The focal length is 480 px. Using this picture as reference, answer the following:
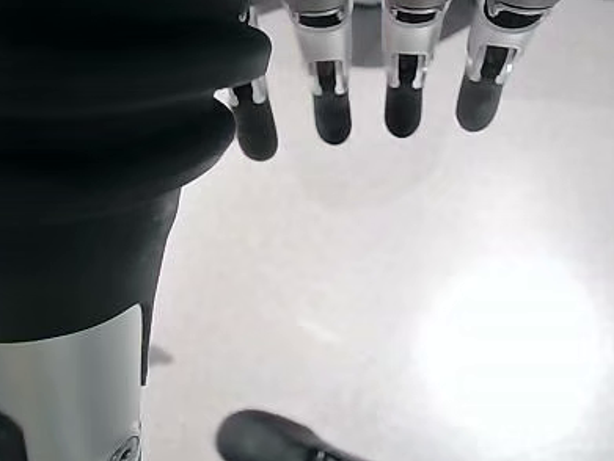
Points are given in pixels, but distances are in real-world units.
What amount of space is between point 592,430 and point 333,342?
11.95 inches

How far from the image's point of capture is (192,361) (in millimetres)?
581

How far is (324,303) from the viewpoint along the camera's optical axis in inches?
22.82

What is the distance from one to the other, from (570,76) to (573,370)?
1.278 ft

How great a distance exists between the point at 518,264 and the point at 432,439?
225mm

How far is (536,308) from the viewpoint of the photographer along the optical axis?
548 millimetres

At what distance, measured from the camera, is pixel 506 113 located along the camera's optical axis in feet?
2.006

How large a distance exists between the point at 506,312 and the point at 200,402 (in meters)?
0.364

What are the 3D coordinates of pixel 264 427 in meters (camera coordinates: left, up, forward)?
(0.043, -0.213, 0.545)

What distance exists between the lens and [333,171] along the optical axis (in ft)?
2.033

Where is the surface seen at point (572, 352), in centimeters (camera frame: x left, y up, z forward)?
(-30.6, -14.2, 53.2)

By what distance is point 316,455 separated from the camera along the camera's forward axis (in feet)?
1.684

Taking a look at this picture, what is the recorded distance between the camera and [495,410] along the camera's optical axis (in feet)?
1.731

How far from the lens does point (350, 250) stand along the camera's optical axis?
0.591m

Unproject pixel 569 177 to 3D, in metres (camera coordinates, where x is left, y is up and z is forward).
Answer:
(-0.337, 0.067, 0.581)

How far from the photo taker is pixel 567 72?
0.617 m

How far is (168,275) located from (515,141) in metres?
0.470

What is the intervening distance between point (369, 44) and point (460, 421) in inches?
19.63
